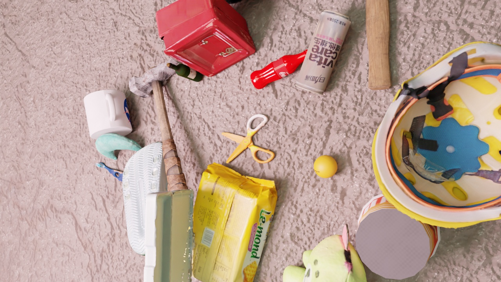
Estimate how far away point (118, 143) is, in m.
0.808
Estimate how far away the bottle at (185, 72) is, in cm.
73.1
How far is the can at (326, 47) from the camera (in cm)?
62.3
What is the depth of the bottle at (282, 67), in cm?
67.5
